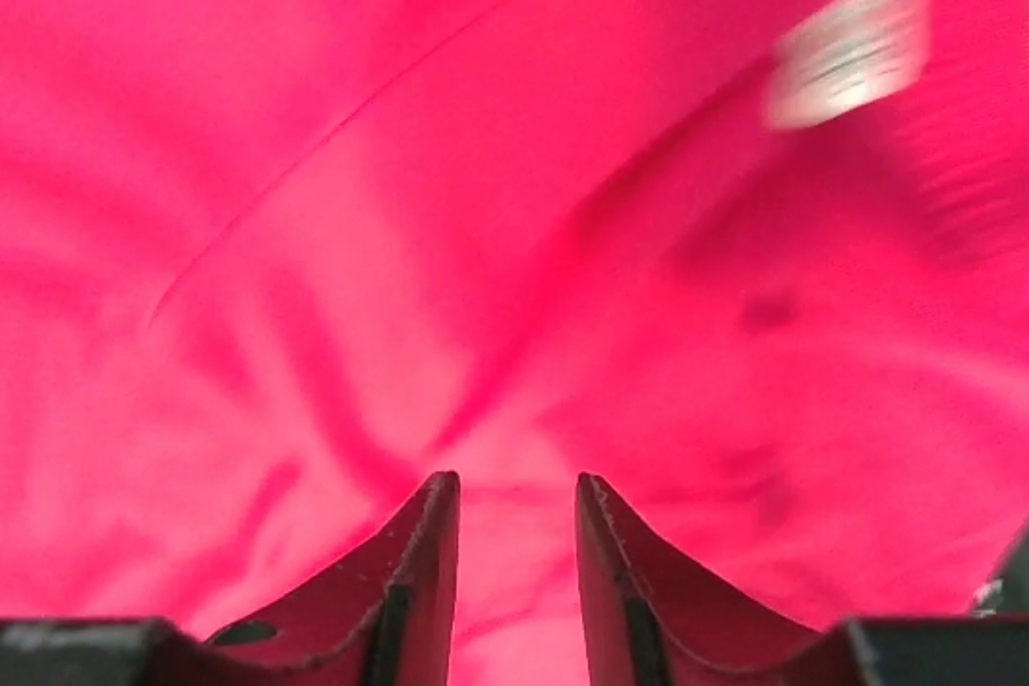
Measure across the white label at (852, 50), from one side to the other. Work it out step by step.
Actual span ~ 2.2 cm
Opposite edges: (832, 2), (873, 102)
Span in pixels = sqrt((873 - 832)**2 + (102 - 2)**2) = 108 px
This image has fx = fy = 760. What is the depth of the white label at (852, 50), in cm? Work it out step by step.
Depth = focal length * actual span / span in pixels = 760 * 2.2 / 108 = 15.5 cm
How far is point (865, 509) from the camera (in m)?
0.215
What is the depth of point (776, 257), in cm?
17.9
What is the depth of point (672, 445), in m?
0.210
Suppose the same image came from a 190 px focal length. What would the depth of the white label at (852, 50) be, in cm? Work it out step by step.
Depth = focal length * actual span / span in pixels = 190 * 2.2 / 108 = 3.9 cm
